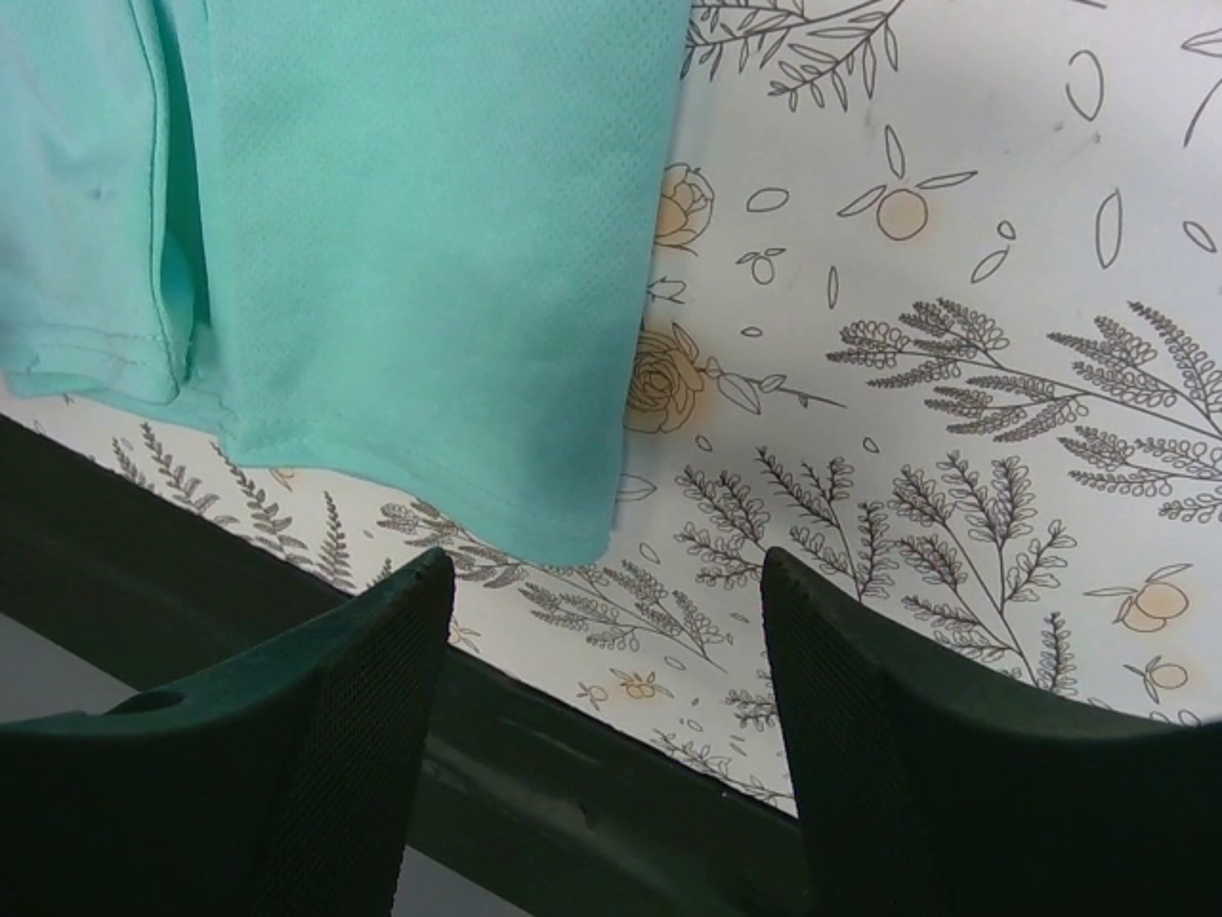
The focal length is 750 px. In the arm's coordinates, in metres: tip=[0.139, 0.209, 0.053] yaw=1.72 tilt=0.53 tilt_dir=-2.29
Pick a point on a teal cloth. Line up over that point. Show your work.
Teal cloth: pixel (422, 176)
Spot straight below the gripper: (668, 471)
Error right in the image ≈ -0.060 m
Error up in the image ≈ 0.066 m
Image right, in the arm's axes = (cos(yaw), sin(yaw)) = (cos(1.72), sin(1.72)) = (-0.149, 0.989)
Image up, in the arm's axes = (-sin(yaw), cos(yaw)) = (-0.989, -0.149)
Move = error right * image right + error up * image up = -0.060 * (-0.149, 0.989) + 0.066 * (-0.989, -0.149) = (-0.056, -0.069) m
New position = tip + move = (0.139, 0.209) + (-0.056, -0.069) = (0.083, 0.140) m
Distance to move = sqrt((-0.056)^2 + (-0.069)^2) = 0.089 m
Lined up before the move (within 0.02 m)? 0.089 >= 0.02, so no
